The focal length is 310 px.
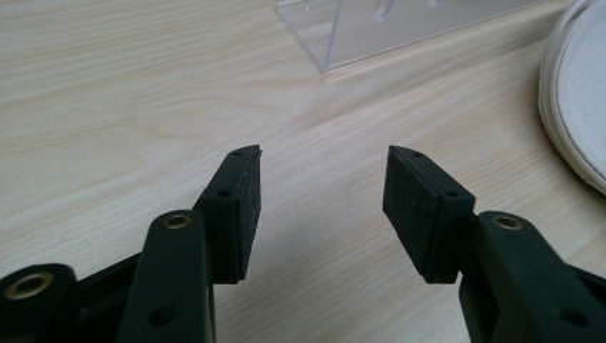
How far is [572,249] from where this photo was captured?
0.481 feet

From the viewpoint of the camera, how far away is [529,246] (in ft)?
0.211

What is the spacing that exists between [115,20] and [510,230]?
223 millimetres

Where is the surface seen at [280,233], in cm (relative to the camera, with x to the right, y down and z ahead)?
(-1.0, 2.7, 13.4)

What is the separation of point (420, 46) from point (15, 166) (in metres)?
0.230

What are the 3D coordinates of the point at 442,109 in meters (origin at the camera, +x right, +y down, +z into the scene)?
(0.081, -0.036, 0.180)

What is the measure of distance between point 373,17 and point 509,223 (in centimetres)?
18.0

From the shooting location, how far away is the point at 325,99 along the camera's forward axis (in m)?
0.174

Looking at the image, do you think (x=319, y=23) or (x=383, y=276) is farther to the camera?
(x=319, y=23)

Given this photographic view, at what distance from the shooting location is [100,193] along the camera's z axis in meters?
0.133

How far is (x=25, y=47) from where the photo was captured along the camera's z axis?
0.547 ft

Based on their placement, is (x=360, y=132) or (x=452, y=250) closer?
(x=452, y=250)

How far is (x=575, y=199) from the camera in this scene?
0.161 meters

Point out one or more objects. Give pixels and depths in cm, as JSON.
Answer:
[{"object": "cap", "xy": [570, 100], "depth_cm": 18.2}]

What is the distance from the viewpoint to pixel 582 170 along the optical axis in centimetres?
16.5

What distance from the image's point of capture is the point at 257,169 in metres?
0.108

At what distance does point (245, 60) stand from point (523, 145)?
167 millimetres

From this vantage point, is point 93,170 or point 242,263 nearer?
point 242,263
